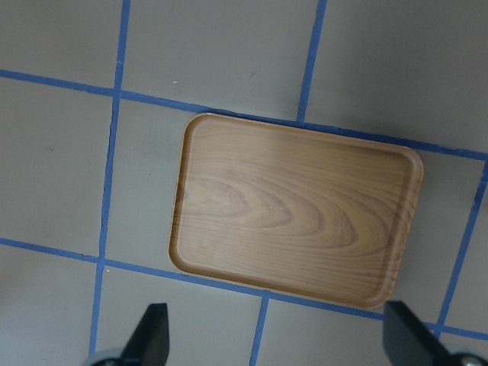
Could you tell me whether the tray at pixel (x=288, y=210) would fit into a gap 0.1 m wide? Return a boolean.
false
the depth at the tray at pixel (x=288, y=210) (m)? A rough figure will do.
0.47 m
